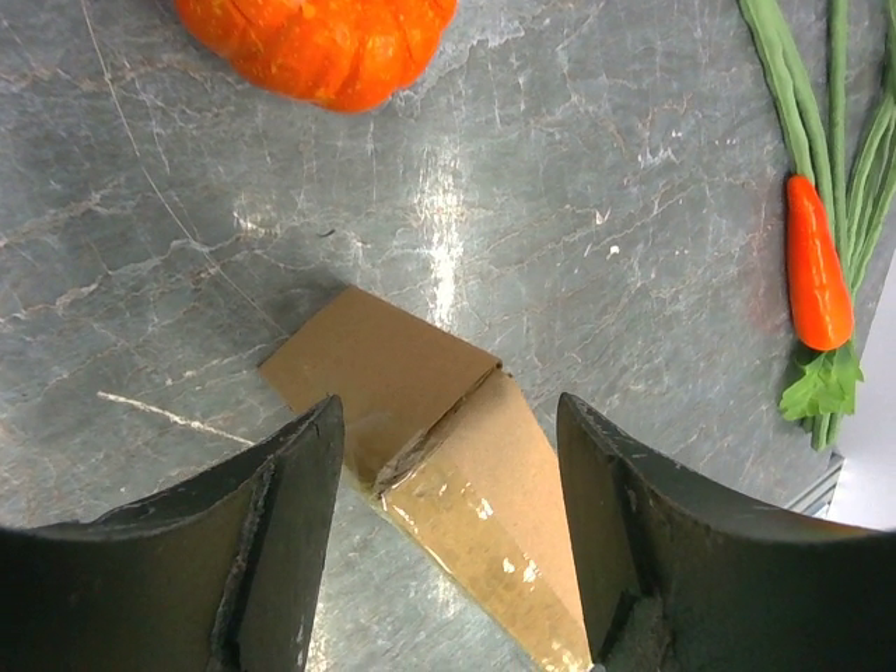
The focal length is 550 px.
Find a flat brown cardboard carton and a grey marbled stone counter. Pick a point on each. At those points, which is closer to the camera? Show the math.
Flat brown cardboard carton: at (385, 364), depth ~ 17.1 cm
Grey marbled stone counter: at (630, 140), depth ~ 29.2 cm
Compare the depths: 17.1 < 29.2
Closer: flat brown cardboard carton
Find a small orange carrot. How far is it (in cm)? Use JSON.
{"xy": [816, 266], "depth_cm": 42.8}
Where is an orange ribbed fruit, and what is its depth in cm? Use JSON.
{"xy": [322, 49], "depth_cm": 13.9}
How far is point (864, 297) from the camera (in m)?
0.597
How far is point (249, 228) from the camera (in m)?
0.190
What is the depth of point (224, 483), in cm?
8.6
